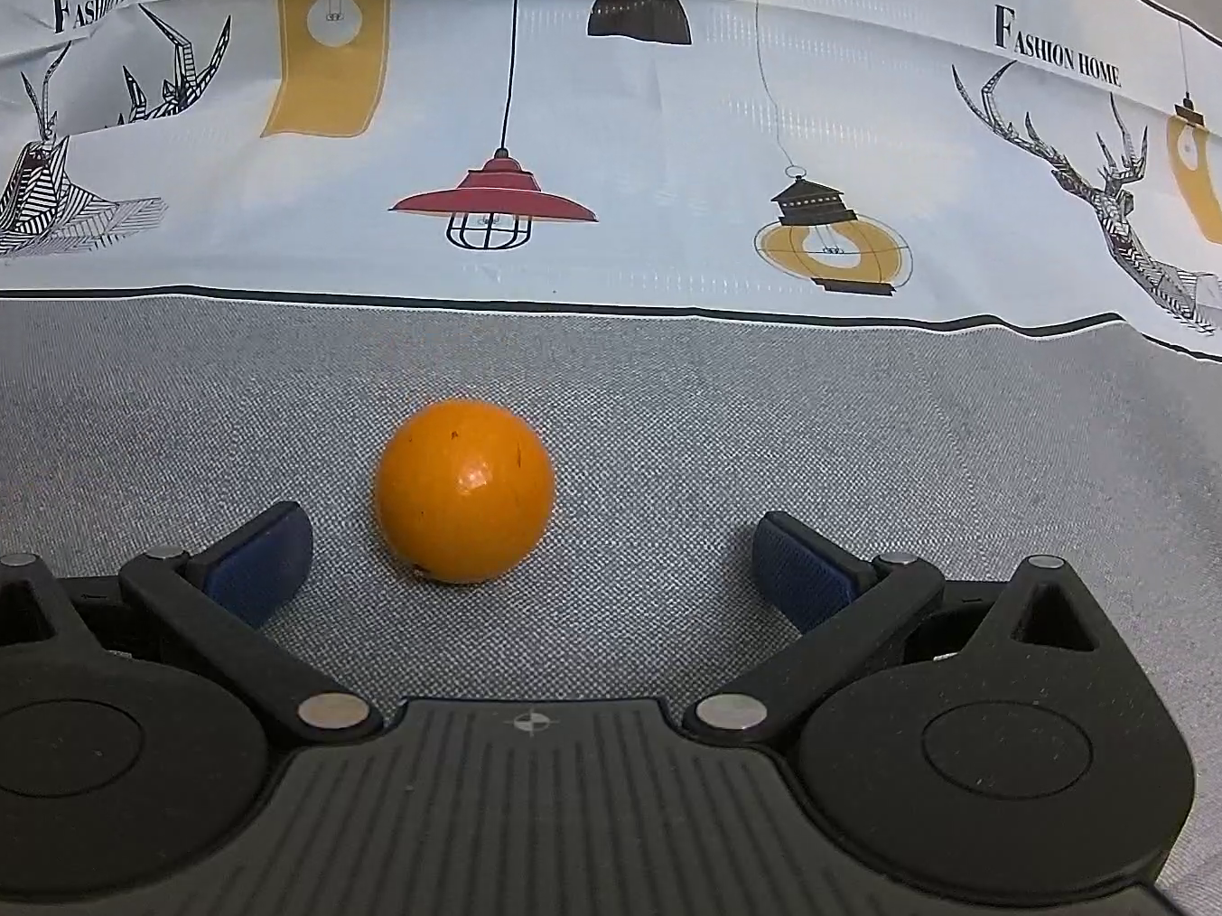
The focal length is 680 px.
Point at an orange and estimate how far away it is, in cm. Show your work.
Pixel: (462, 491)
Endpoints: (441, 583), (486, 403)
Size in pixels = √((486 − 441)² + (583 − 403)²) = 186 px
Physical size ≈ 3.8 cm
Distance = focal length × physical size / size in pixels = 680 × 3.8 / 186 = 13.9 cm
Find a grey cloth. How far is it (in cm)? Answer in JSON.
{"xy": [722, 420], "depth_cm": 17.8}
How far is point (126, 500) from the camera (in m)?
0.149
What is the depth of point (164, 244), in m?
0.247
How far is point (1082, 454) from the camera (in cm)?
15.9
